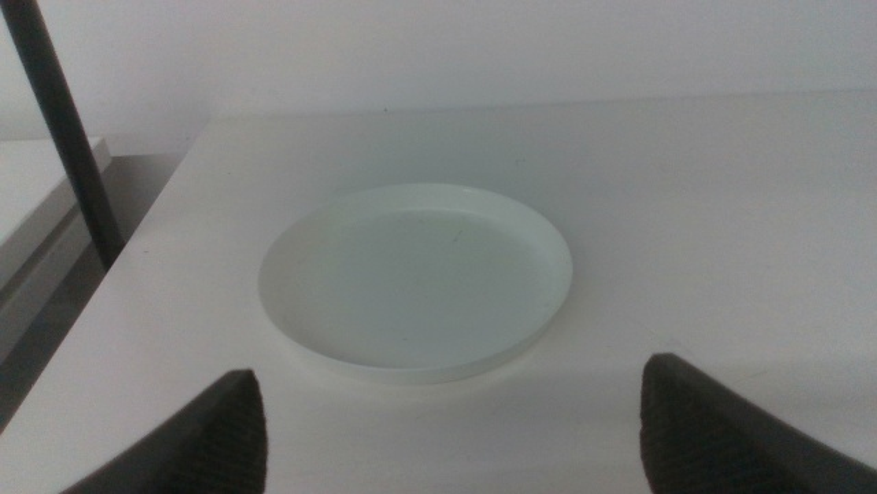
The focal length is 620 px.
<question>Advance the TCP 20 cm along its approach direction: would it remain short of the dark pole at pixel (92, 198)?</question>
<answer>Yes</answer>
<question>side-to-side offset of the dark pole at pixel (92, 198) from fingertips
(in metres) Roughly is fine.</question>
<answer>It's 0.23 m to the left.</answer>
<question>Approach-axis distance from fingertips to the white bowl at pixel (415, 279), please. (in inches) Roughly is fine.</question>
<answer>About 10 in.</answer>
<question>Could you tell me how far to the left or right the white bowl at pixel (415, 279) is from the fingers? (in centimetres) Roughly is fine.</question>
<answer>For the white bowl at pixel (415, 279): 2 cm to the left.</answer>
